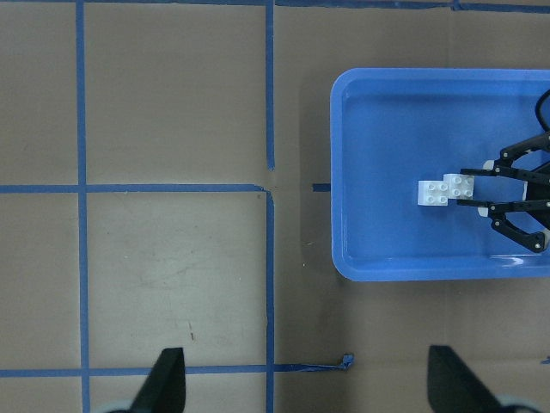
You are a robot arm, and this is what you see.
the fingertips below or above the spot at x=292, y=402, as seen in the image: above
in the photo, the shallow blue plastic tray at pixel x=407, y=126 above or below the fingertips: above
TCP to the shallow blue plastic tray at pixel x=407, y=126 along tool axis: 39 centimeters
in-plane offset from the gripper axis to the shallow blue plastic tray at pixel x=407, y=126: right 16 centimeters; up 12 centimeters
